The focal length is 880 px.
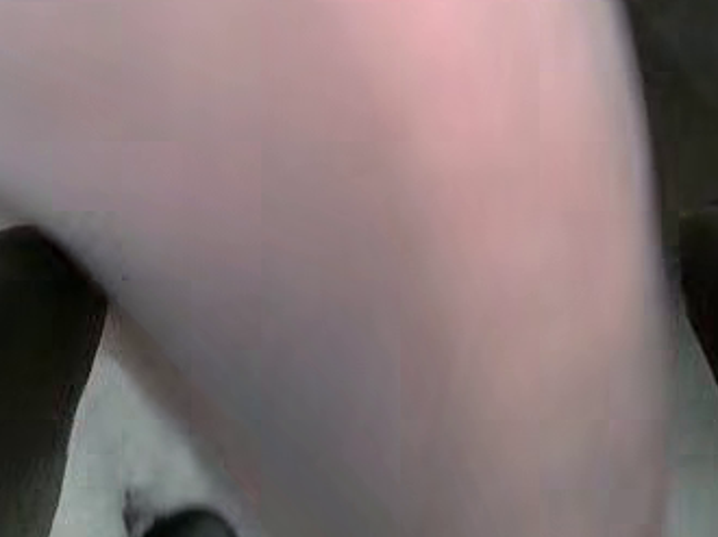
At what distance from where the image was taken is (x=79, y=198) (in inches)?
2.97

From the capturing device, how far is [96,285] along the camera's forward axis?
0.076m

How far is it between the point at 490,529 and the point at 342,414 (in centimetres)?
1.7

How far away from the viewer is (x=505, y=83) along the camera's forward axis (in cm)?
7.8

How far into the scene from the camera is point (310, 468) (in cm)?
7.9

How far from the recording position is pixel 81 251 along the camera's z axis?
75 mm

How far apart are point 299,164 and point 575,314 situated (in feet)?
0.097

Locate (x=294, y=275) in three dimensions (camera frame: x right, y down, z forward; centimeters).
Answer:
(-0.5, 0.0, 7.4)

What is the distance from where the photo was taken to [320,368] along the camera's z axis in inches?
2.95

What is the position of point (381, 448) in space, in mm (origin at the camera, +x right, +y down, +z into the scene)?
(2, 16, 77)

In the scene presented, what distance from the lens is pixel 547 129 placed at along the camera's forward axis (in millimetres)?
80

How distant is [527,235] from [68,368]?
4.3 cm

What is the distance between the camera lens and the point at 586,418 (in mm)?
85

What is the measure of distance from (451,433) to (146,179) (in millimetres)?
34

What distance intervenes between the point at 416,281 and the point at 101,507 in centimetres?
62.2

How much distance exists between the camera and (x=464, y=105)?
0.250 feet

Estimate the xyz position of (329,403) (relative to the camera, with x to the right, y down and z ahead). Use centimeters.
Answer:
(-0.3, 1.1, 7.6)
